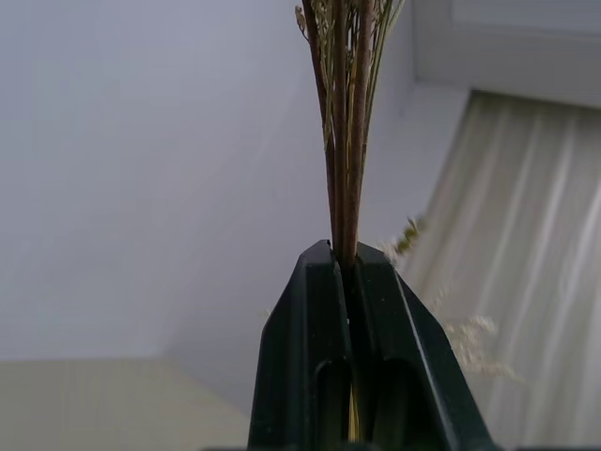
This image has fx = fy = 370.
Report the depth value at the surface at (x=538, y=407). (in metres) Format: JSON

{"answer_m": 1.002}

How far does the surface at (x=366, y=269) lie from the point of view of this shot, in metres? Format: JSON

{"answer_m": 0.077}

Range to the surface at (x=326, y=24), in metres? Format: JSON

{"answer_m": 0.082}

